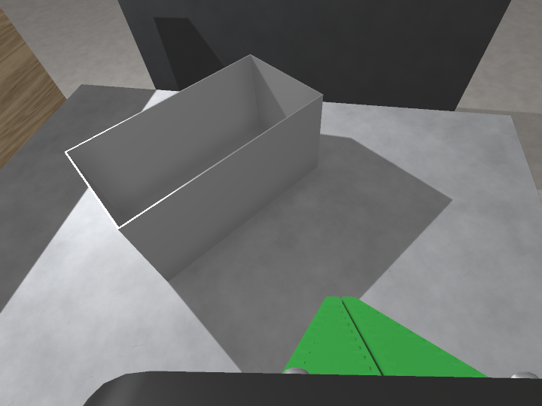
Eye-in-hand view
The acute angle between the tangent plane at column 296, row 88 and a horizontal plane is 90°.
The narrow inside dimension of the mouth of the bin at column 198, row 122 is 14.6 cm.
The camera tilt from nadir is 36°.
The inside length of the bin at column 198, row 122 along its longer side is 28.7 cm.
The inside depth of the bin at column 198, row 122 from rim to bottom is 13.7 cm.
